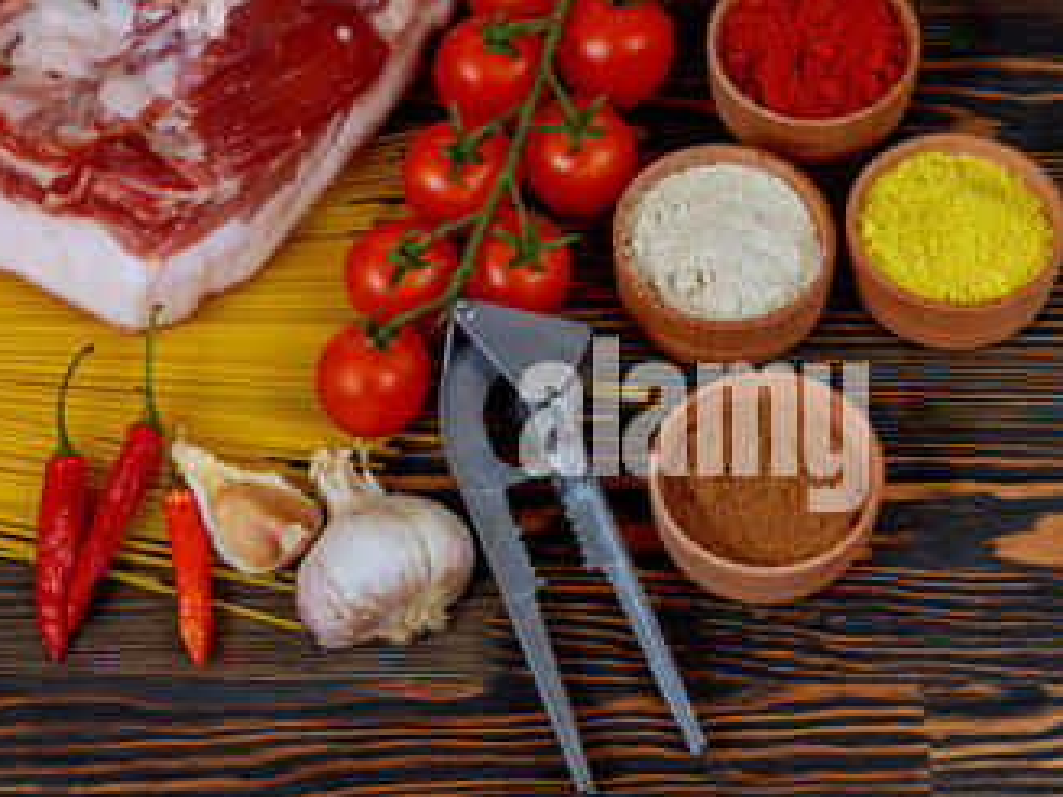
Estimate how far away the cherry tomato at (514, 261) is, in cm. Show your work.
Opposite edges: (477, 253), (572, 275)
Physical size ≈ 3.4 cm
Size in pixels = √((572 − 477)² + (275 − 253)²) = 98 px
Focal length ≈ 1890 px
Distance = focal length × physical size / size in pixels = 1890 × 3.4 / 98 = 65.6 cm
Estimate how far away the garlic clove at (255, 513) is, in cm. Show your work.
Opposite edges: (169, 447), (312, 543)
Physical size ≈ 5.8 cm
Size in pixels = √((312 − 169)² + (543 − 447)²) = 172 px
Distance = focal length × physical size / size in pixels = 1890 × 5.8 / 172 = 63.7 cm
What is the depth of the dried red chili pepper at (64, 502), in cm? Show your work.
Opposite edges: (86, 345), (50, 657)
Physical size ≈ 10.5 cm
Size in pixels = √((86 − 50)² + (657 − 345)²) = 314 px
Distance = focal length × physical size / size in pixels = 1890 × 10.5 / 314 = 63.2 cm
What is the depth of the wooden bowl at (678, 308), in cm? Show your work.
Opposite edges: (612, 253), (836, 253)
Physical size ≈ 7.9 cm
Size in pixels = 836 − 612 = 224 px
Distance = focal length × physical size / size in pixels = 1890 × 7.9 / 224 = 66.7 cm
